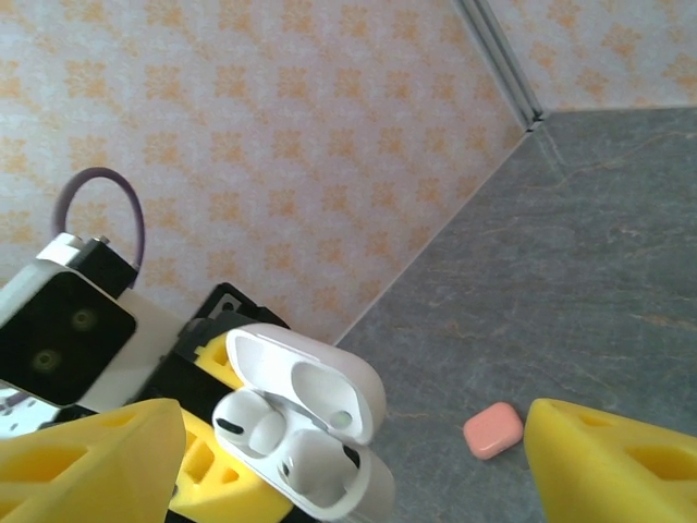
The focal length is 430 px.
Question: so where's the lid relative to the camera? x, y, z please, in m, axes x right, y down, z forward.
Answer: (-0.021, 0.030, 0.121)

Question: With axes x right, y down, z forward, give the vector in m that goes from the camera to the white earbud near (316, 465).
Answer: (-0.009, 0.051, 0.104)

